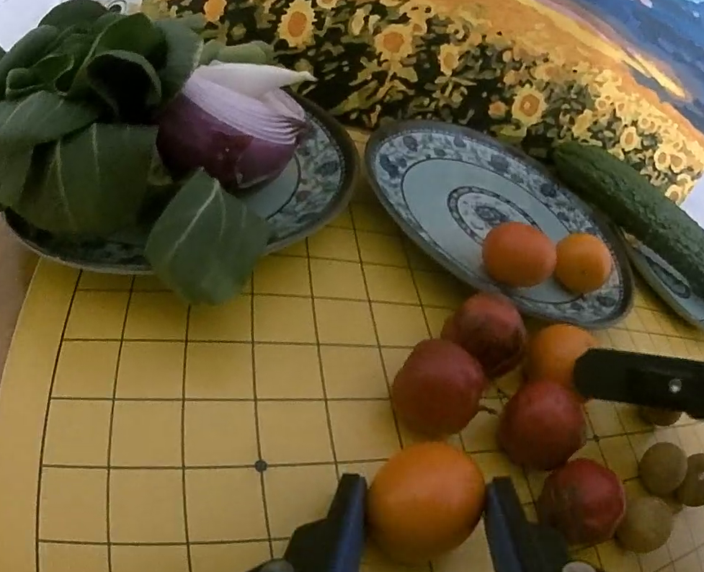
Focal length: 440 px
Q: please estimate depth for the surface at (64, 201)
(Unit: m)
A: 0.118 m
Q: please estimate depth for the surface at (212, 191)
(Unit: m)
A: 0.134 m
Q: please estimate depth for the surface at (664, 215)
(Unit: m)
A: 0.263 m
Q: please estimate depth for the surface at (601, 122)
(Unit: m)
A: 0.303 m
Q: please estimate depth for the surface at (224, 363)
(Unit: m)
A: 0.143 m
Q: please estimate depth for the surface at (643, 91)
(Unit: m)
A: 0.282 m
